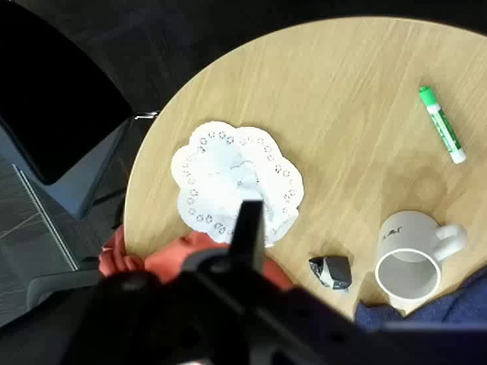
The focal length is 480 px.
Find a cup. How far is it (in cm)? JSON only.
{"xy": [417, 243], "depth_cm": 66.0}
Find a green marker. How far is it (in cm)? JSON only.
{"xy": [425, 93], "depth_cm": 64.4}
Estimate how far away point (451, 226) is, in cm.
67.7
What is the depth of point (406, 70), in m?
0.660
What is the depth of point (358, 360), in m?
0.078
